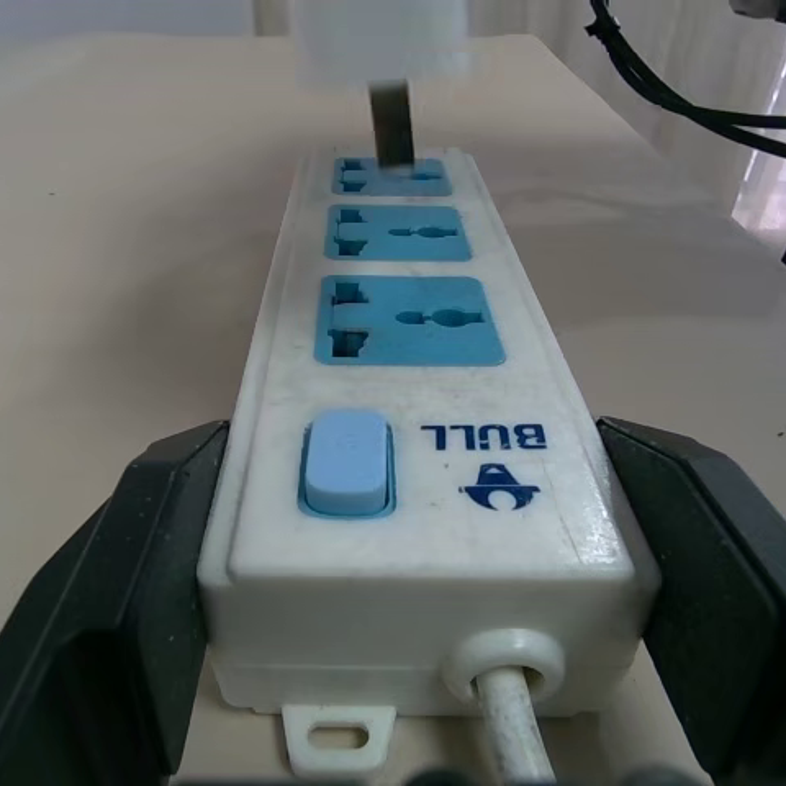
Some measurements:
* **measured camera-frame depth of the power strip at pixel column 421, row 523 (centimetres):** 7.9
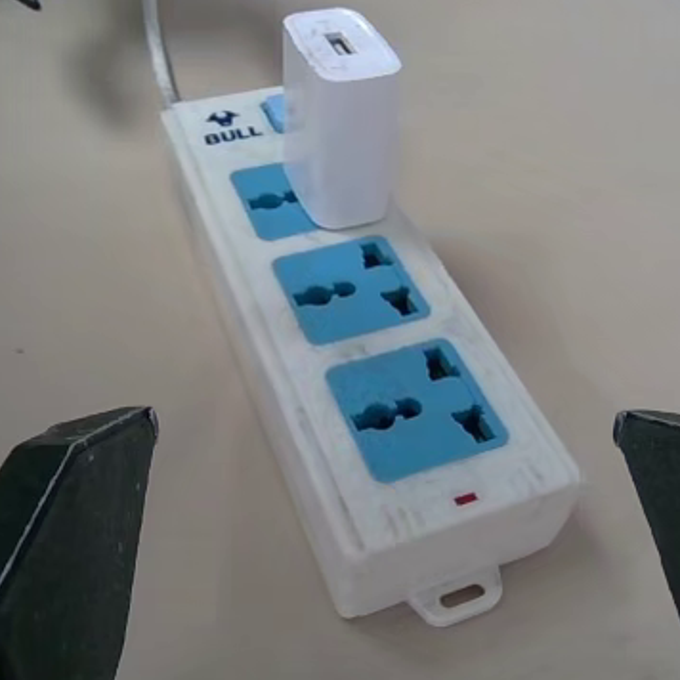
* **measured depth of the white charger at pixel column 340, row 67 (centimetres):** 18.6
